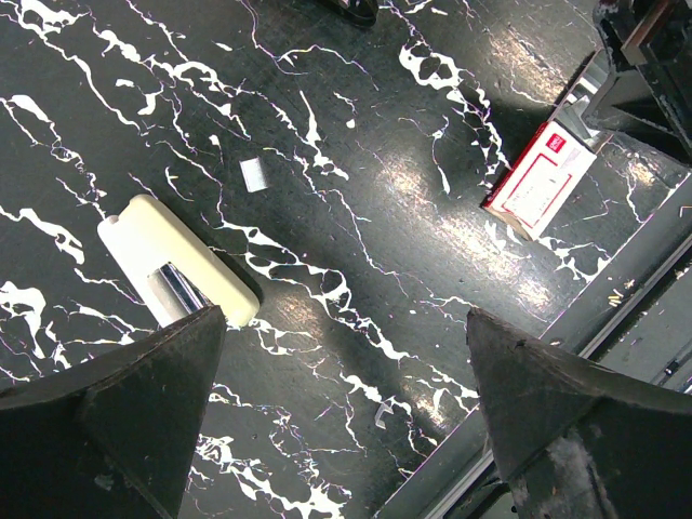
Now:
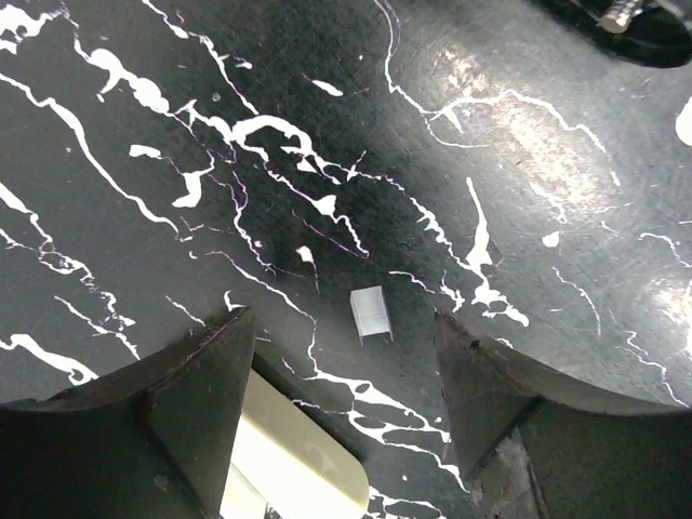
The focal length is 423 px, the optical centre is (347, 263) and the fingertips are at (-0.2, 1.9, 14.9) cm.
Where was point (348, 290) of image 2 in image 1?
[240, 161]
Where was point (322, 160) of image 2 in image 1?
[222, 84]
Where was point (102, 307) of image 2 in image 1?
[86, 184]
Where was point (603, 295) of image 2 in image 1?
[387, 157]
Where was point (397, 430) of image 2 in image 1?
[278, 267]
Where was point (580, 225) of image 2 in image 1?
[364, 114]
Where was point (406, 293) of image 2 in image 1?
[274, 161]
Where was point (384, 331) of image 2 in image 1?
[263, 188]
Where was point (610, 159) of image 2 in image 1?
[371, 78]
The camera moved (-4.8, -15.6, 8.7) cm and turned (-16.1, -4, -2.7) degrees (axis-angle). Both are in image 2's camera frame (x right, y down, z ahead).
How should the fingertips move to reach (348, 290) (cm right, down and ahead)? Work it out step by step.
Same point in image 1: (240, 161)
Lens distortion: small
Corrected for the turn = (240, 161) rotated by (16.1, 4, 2.7) degrees = (269, 20)
Disparity in y = 20 − 290 = -270 px
Pixels from centre = 20 − 263 = -243 px
Depth = (focal length × move down − pixels from centre × move ahead) / disparity = (423 × (-15.6) − (-243) × 8.7) / (-270) = (-6598.8 − (-2114.1)) / (-270) = -4484.7 / (-270) = 16.6 cm
Right of the camera = (x − centre x) × depth / focal length = (348 − 347) × 16.6 / 423 = 0.0 cm
Down from the camera = (y − centre y) × depth / focal length = (290 − 263) × 16.6 / 423 = 1.1 cm
From the fingertips = (right, down, depth) − fingertips = (0.0, 1.1, 16.6) − (-0.2, 1.9, 14.9) = (0.2, -0.8, 1.7) cm
Between the fingers? no
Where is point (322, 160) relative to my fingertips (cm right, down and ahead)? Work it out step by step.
Same point in image 1: (222, 84)
Lens distortion: small
Corrected for the turn = (222, 84) rotated by (16.1, 4, 2.7) degrees = (247, -81)
Disparity in y = -81 − 160 = -241 px
Pixels from centre = -81 − 263 = -344 px
Depth = (focal length × move down − pixels from centre × move ahead) / disparity = (423 × (-15.6) − (-344) × 8.7) / (-241) = (-6598.8 − (-2992.8)) / (-241) = -3606 / (-241) = 15.0 cm
Right of the camera = (x − centre x) × depth / focal length = (322 − 347) × 15.0 / 423 = -0.9 cm
Down from the camera = (y − centre y) × depth / focal length = (160 − 263) × 15.0 / 423 = -3.7 cm
From the fingertips = (right, down, depth) − fingertips = (-0.9, -3.7, 15.0) − (-0.2, 1.9, 14.9) = (-0.7, -5.6, 0.1) cm
Between the fingers? no
